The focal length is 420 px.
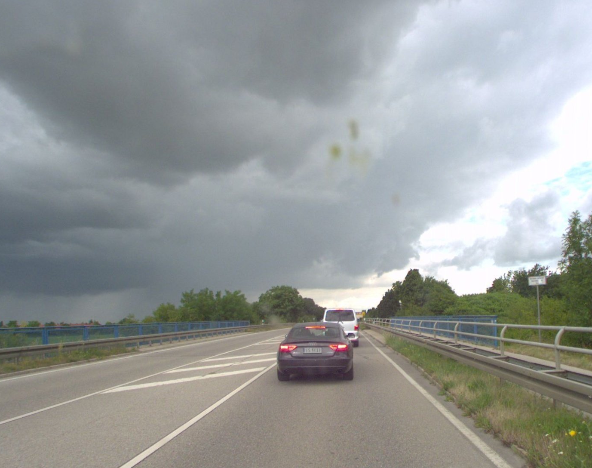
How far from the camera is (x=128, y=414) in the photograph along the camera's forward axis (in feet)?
21.4

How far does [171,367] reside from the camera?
42.5ft

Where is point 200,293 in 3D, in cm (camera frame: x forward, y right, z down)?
(4995, -1086, 704)

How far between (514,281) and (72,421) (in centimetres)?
6791

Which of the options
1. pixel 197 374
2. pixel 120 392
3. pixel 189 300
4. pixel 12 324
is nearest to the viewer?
pixel 120 392

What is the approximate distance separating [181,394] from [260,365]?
4943 mm

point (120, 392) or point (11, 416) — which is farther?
point (120, 392)

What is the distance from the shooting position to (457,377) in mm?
7561

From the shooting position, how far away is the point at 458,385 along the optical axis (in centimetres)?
675

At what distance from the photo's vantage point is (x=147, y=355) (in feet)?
59.6

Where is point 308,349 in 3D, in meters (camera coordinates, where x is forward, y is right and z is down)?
(9.00, 0.31, 2.53)

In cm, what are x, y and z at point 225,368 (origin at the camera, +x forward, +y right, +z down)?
(1233, -208, 400)

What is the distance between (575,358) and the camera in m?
10.4

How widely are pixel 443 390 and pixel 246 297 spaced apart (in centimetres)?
4591

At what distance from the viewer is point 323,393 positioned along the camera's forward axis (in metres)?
7.80

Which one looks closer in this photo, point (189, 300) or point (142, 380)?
point (142, 380)

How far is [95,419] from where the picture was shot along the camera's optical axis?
6406 mm

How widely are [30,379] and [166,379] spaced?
388cm

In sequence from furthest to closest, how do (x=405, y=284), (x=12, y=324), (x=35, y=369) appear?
(x=405, y=284)
(x=12, y=324)
(x=35, y=369)

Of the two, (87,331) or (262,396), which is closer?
(262,396)

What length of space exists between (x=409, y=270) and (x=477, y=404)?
50.9m

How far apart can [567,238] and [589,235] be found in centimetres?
71

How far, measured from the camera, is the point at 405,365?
11.9 metres
